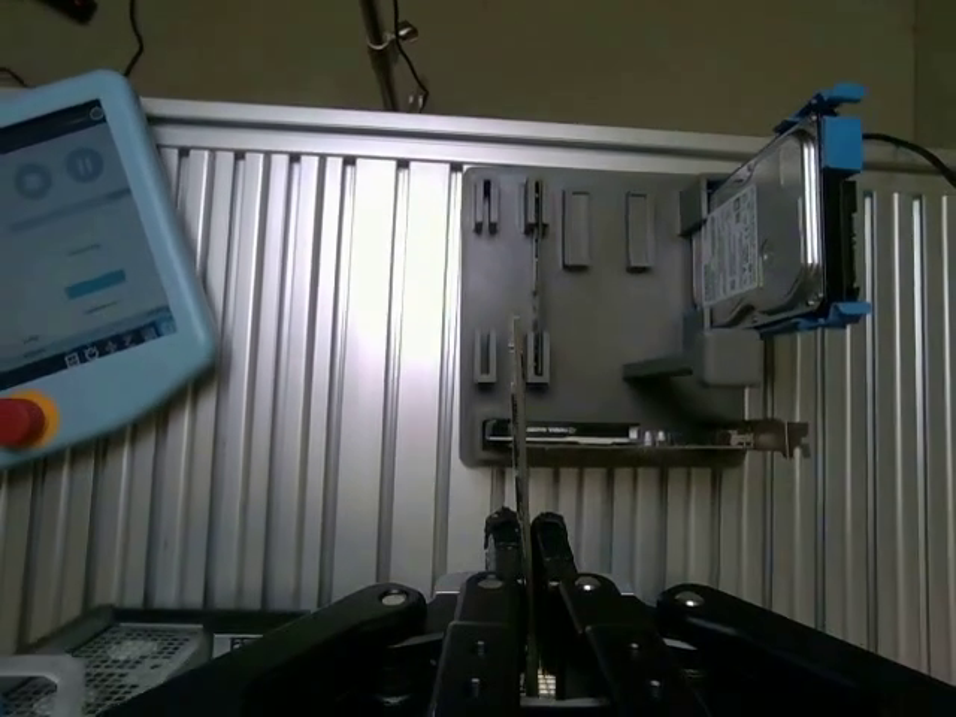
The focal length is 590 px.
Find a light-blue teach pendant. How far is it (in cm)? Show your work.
Location: (82, 253)
Edge pixels: (109, 70), (109, 430)
Size in pixels = 430 - 70 = 360 px
Real size ~ 23.2 cm
Distance from the camera = focal length * real size / size in pixels = 590 * 23.2 / 360 = 38.0 cm
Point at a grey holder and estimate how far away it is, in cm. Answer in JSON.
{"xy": [599, 299], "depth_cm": 41.9}
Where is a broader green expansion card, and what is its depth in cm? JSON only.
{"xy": [626, 435], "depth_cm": 34.3}
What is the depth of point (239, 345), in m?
0.413
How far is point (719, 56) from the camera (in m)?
1.367
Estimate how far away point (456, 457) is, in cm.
41.7
